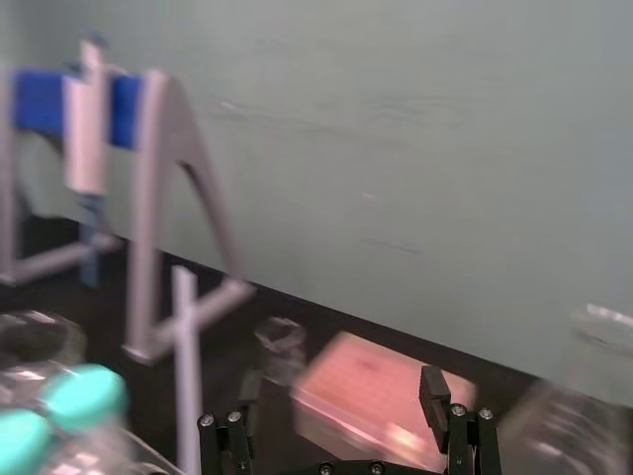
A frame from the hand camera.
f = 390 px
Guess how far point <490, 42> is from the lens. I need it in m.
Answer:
about 0.517 m
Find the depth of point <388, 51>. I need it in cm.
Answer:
about 58.8 cm
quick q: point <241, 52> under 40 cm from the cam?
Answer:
no
